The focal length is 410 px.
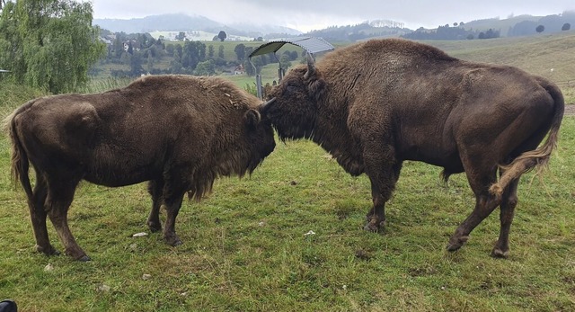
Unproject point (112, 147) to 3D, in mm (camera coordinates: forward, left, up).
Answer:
(4309, 1852, 86)

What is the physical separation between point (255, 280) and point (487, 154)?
2.68m

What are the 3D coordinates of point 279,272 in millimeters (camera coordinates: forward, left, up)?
(3951, 74, -1135)

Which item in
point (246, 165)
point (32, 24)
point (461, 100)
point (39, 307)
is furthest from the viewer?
point (32, 24)

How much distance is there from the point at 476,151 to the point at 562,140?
723 cm

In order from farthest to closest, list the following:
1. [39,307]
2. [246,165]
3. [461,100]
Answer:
[246,165]
[461,100]
[39,307]

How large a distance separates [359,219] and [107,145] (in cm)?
330

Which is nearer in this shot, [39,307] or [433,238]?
[39,307]

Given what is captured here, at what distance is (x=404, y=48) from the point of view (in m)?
5.31

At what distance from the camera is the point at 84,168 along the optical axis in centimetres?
425

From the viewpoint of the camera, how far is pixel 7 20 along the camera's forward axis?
20750 millimetres

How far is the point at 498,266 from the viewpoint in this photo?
13.5ft

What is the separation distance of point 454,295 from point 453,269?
607 mm

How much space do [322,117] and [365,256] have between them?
2.13 m

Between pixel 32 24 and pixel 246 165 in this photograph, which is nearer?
pixel 246 165

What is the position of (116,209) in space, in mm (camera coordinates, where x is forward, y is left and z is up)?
(5766, 2427, -764)

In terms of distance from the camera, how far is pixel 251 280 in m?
3.81

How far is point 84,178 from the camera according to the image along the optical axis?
4367 millimetres

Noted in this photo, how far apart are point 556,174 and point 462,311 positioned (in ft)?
17.3

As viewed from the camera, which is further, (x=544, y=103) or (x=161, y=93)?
(x=161, y=93)

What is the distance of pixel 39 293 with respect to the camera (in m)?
3.60

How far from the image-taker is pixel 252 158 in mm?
5602

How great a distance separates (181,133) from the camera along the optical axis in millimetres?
4676
